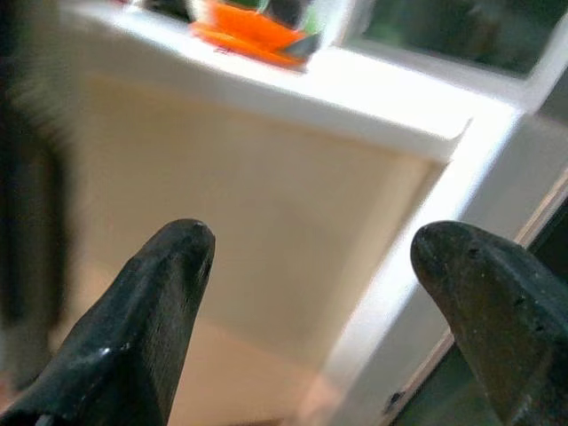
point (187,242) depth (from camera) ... 8.5 cm
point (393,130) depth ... 41.7 cm
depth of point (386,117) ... 40.2 cm
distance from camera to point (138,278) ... 6.7 cm
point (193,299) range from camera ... 8.7 cm
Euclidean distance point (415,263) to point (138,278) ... 7.3 cm
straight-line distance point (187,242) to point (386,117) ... 36.3 cm
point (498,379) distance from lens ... 7.0 cm
